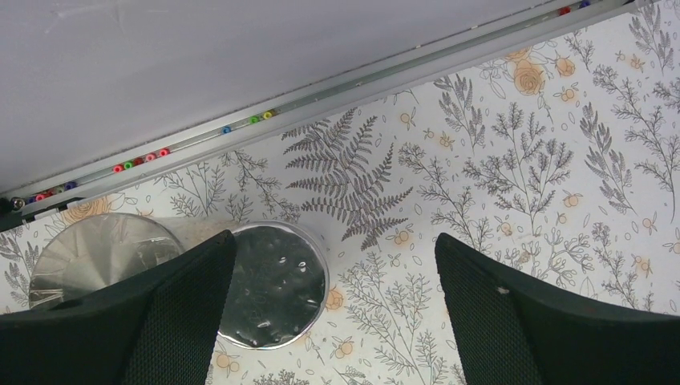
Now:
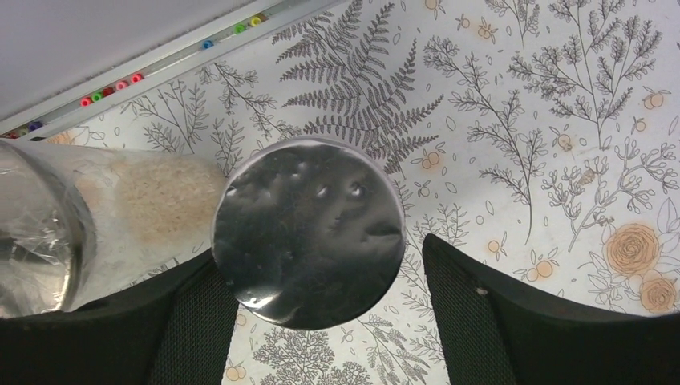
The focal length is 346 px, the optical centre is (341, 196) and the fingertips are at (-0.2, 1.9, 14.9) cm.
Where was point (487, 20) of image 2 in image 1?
[446, 133]
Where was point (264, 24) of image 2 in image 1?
[274, 118]
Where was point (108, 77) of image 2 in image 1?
[141, 150]
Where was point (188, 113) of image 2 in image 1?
[209, 188]
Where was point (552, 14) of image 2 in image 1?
[494, 133]
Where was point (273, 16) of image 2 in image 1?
[282, 112]
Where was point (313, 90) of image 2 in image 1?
[311, 177]
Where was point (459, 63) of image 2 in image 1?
[425, 164]
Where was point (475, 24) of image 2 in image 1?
[437, 135]
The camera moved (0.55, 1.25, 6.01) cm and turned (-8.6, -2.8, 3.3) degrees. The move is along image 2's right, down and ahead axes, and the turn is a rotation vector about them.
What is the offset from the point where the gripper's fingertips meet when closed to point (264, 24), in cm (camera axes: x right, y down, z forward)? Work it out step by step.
Match in image 1: (274, 118)
Lens distortion: small
Without the rotation = (274, 118) rotated by (8.6, 2.8, -3.3) degrees = (283, 66)
Shift in y = 66 - 24 = 42 px
Pixels from centre = 66 - 196 = -130 px
Depth = (focal length × move down - pixels from centre × move ahead) / shift = (346 × 1.25 - (-130) × 6.01) / 42 = (432.5 - (-781.3)) / 42 = 1213.8 / 42 = 28.9 cm
Right of the camera = (x - centre x) × depth / focal length = (264 - 341) × 28.9 / 346 = -6.4 cm
Down from the camera = (y - centre y) × depth / focal length = (24 - 196) × 28.9 / 346 = -14.4 cm
Offset = (right, down, depth) - fingertips = (-6.4, -14.4, 28.9) - (-0.2, 1.9, 14.9) = (-6.2, -16.3, 14.0) cm
Would the fingertips close on that exact spot? no
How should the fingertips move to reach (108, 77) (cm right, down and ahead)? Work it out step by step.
Match in image 1: (141, 150)
Lens distortion: small
Without the rotation = (141, 150) rotated by (8.6, 2.8, -3.3) degrees = (154, 109)
Shift in x = 154 - 108 = 46 px
Pixels from centre = 154 - 341 = -187 px
Depth = (focal length × move right - pixels from centre × move ahead) / shift = (346 × 0.55 - (-187) × 6.01) / 46 = (190.3 - (-1123.87)) / 46 = 1314.17 / 46 = 28.6 cm
Right of the camera ≈ -19.6 cm
Down from the camera ≈ -9.9 cm
Offset = (right, down, depth) - fingertips = (-19.6, -9.9, 28.6) - (-0.2, 1.9, 14.9) = (-19.4, -11.8, 13.7) cm
Would the fingertips close on that exact spot? no
